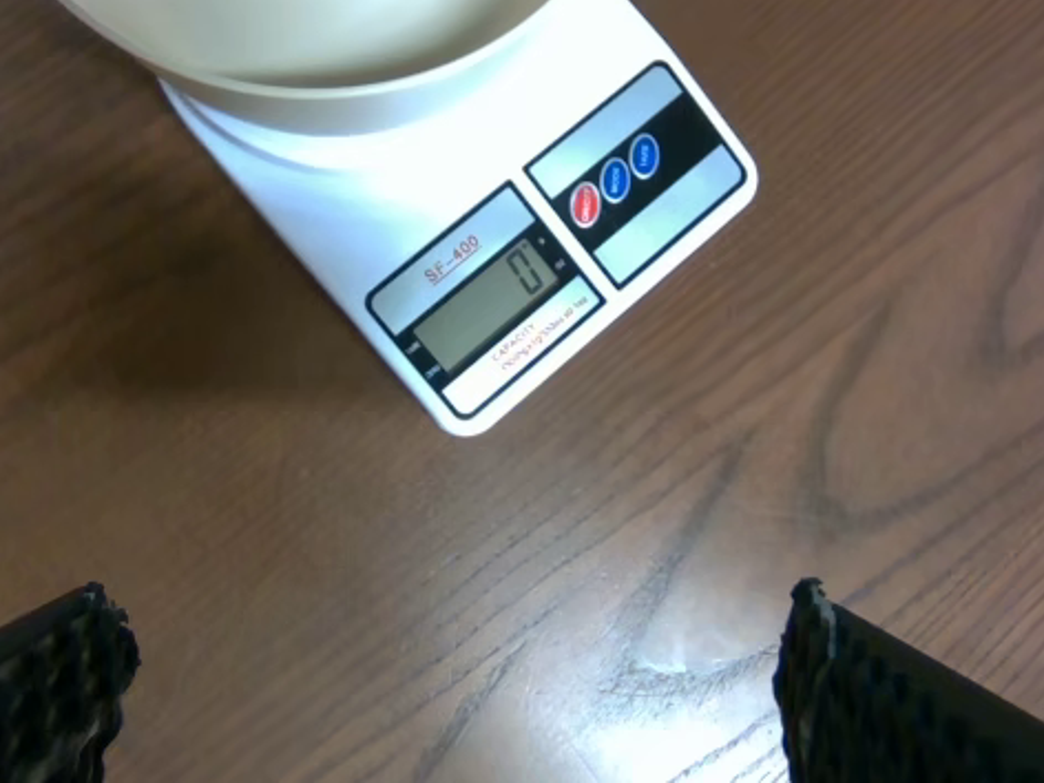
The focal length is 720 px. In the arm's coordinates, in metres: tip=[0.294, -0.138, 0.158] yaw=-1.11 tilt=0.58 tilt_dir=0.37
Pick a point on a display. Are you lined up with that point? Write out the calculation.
Display: pixel (516, 277)
Going straight down, the gripper lands at: (429, 535)
Gap right in the picture ≈ 0.028 m
Gap up in the picture ≈ 0.091 m
Picture right, in the arm's axes = (cos(yaw), sin(yaw)) = (cos(-1.11), sin(-1.11)) = (0.445, -0.896)
Picture up, in the arm's axes = (-sin(yaw), cos(yaw)) = (0.896, 0.445)
Move = gap right × picture right + gap up × picture up = 0.028 × (0.445, -0.896) + 0.091 × (0.896, 0.445) = (0.094, 0.015) m
Target = tip + move = (0.294, -0.138) + (0.094, 0.015) = (0.388, -0.123) m
Distance to move = √(0.094² + 0.015²) = 0.095 m
Lined up (within 0.02 m)? 0.095 ≥ 0.02, so no
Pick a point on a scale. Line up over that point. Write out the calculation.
Scale: pixel (487, 226)
Going straight down, the gripper lands at: (429, 535)
Gap right in the picture ≈ 0.018 m
Gap up in the picture ≈ 0.107 m
Picture right, in the arm's axes = (cos(yaw), sin(yaw)) = (cos(-1.11), sin(-1.11)) = (0.445, -0.896)
Picture up, in the arm's axes = (-sin(yaw), cos(yaw)) = (0.896, 0.445)
Move = gap right × picture right + gap up × picture up = 0.018 × (0.445, -0.896) + 0.107 × (0.896, 0.445) = (0.104, 0.031) m
Target = tip + move = (0.294, -0.138) + (0.104, 0.031) = (0.398, -0.107) m
Distance to move = √(0.104² + 0.031²) = 0.109 m
Already lined up (within 0.02 m)? 0.109 ≥ 0.02, so no
